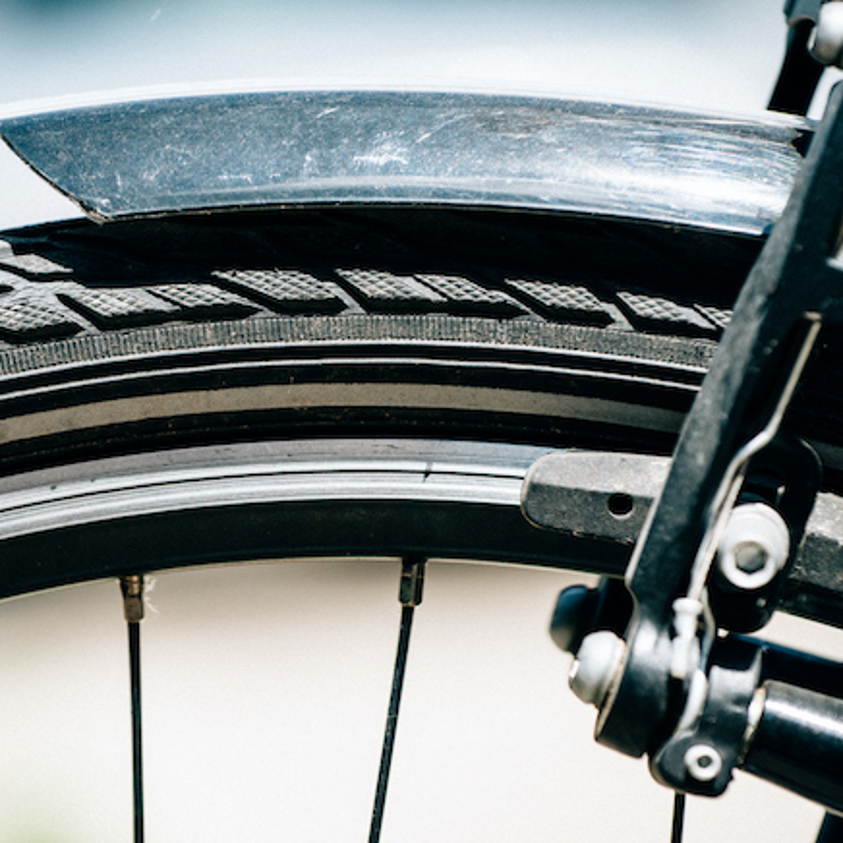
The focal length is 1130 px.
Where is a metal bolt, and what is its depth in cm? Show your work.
Pixel: (753, 546)
Edge pixels: (741, 588), (766, 505)
Size in pixels = sqrt((766 - 741)**2 + (588 - 505)**2) = 87 px
True size ~ 1.4 cm
Depth = focal length * true size / size in pixels = 1130 * 1.4 / 87 = 18.2 cm
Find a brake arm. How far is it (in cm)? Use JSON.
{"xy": [758, 376], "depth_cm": 17.2}
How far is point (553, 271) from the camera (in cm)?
22.2
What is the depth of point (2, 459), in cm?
23.6
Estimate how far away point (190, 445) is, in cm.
23.8
